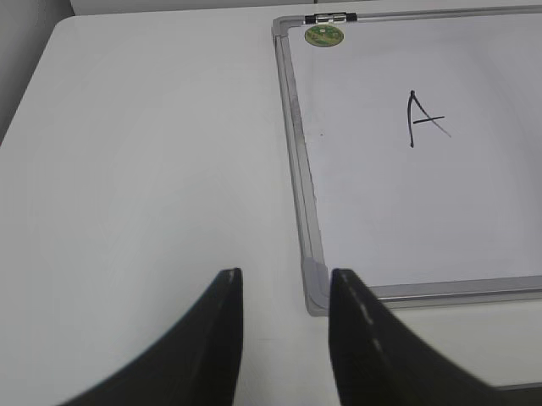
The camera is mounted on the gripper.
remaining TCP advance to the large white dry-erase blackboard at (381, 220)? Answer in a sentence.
For the fingertips to be even with the large white dry-erase blackboard at (381, 220), the arm must advance 263 millimetres.
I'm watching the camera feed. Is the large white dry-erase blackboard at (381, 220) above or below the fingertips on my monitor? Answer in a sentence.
The large white dry-erase blackboard at (381, 220) appears above the fingertips in the image.
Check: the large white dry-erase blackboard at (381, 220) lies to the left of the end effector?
No
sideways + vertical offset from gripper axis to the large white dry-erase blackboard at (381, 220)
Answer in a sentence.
The sideways and vertical offset from the gripper's axis to the large white dry-erase blackboard at (381, 220) is 101 millimetres to the right and 95 millimetres down.
